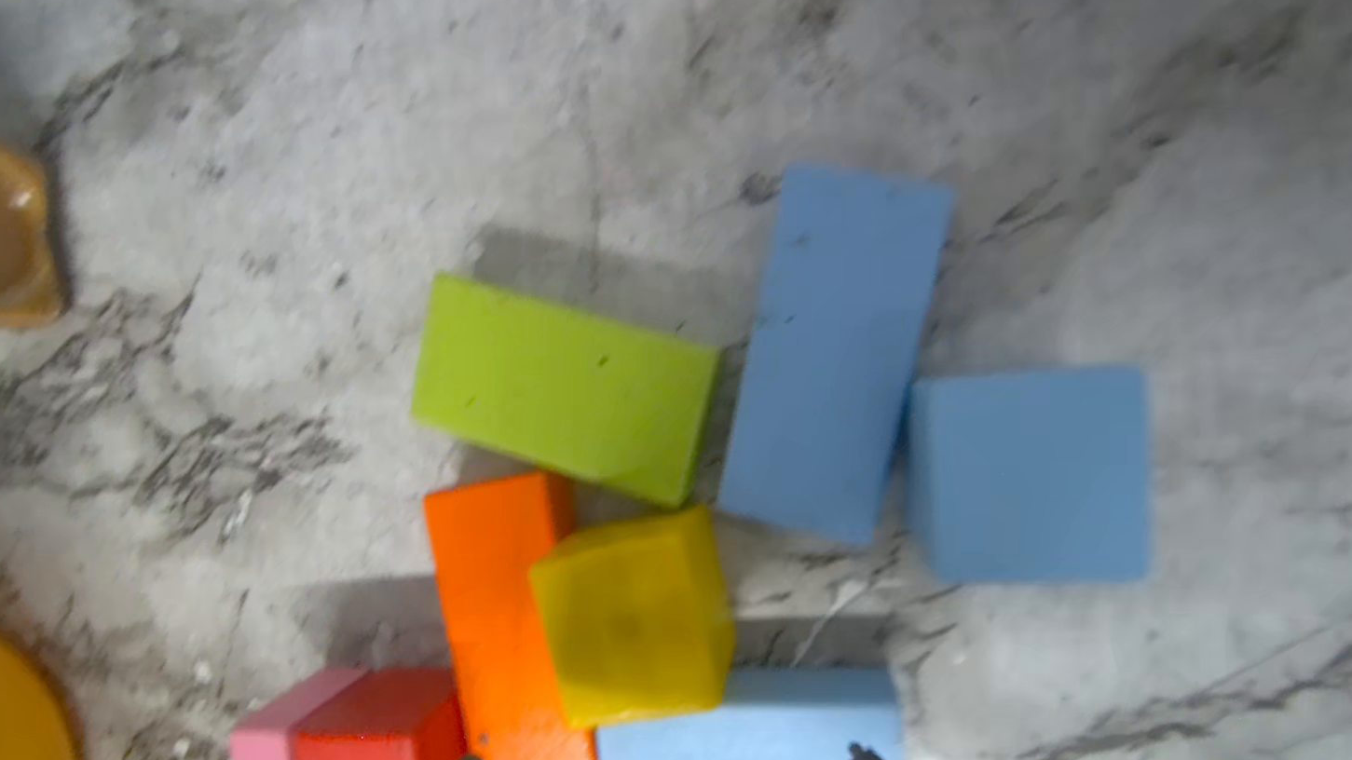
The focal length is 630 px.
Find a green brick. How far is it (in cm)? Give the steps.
Position in the image: (564, 389)
Endpoints: (420, 352), (704, 432)
Apparent span = sqrt((704 - 420)^2 + (432 - 352)^2) = 295 px
Real span ≈ 6.1 cm
Distance = focal length * real span / apparent span = 630 * 6.1 / 295 = 13.0 cm
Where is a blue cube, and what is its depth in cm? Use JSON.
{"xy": [1030, 473], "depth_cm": 9.4}
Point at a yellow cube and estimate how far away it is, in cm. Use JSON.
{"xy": [634, 613], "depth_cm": 11.0}
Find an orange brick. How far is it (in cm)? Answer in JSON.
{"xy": [517, 692], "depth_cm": 13.3}
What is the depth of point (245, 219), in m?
0.155
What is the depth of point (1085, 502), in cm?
9.3
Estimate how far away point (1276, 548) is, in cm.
11.3
